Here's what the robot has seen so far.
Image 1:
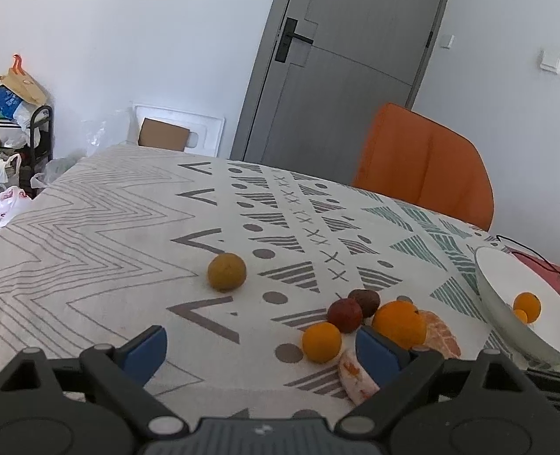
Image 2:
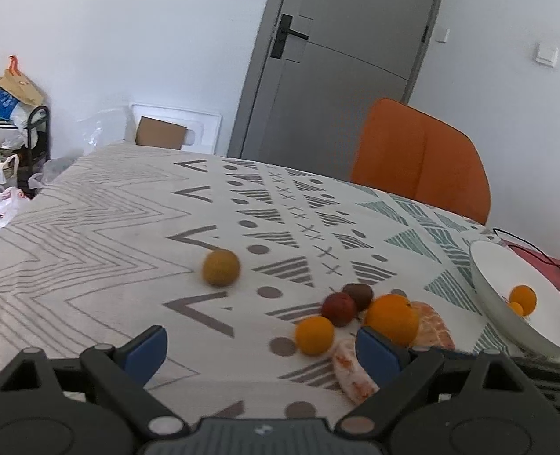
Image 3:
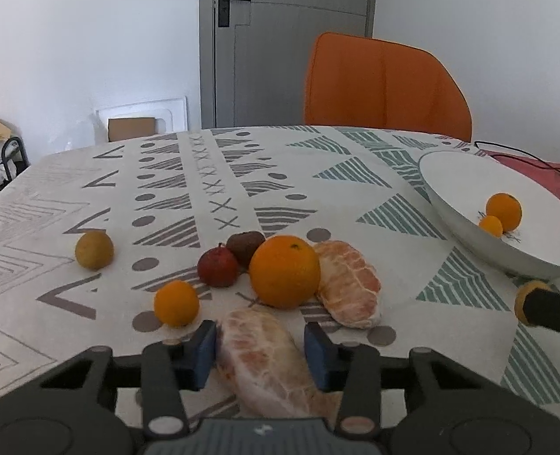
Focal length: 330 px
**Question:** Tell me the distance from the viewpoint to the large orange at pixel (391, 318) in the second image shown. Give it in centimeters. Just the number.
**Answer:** 20.9

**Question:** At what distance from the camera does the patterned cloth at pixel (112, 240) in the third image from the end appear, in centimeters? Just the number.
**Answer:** 22.9

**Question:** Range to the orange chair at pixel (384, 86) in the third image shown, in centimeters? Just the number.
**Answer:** 73.0

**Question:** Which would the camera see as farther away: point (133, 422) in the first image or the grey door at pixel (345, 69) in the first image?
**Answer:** grey door at pixel (345, 69) in the first image

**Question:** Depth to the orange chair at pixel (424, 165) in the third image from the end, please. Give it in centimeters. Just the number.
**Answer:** 80.2

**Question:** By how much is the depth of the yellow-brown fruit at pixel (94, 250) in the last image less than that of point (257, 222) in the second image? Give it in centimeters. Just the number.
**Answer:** 12.7

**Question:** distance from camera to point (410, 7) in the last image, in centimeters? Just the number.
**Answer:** 114.4

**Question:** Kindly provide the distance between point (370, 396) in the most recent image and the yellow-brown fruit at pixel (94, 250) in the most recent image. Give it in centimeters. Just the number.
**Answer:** 18.9

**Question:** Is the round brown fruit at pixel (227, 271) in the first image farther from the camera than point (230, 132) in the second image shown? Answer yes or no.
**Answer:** No.

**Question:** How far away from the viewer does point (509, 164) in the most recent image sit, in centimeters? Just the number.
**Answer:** 46.9

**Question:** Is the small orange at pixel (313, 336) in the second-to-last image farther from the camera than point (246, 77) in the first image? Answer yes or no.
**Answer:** No.

